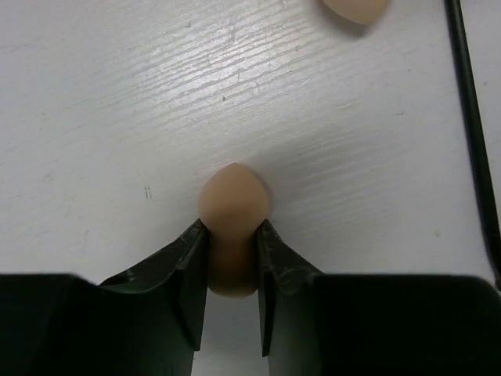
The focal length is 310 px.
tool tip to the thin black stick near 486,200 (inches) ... 4.8
